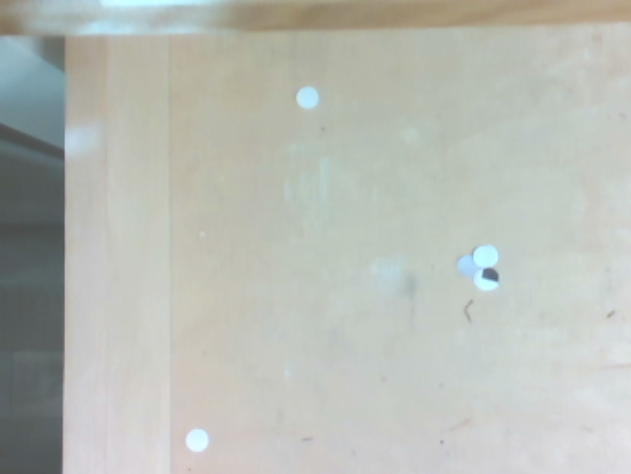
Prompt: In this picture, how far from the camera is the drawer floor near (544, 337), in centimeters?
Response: 39.4 centimeters

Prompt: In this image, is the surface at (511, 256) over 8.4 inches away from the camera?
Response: yes

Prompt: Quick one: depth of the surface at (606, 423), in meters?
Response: 0.393 meters

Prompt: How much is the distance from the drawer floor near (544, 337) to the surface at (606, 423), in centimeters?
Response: 3.6 centimeters

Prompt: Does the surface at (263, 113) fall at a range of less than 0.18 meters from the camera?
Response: no

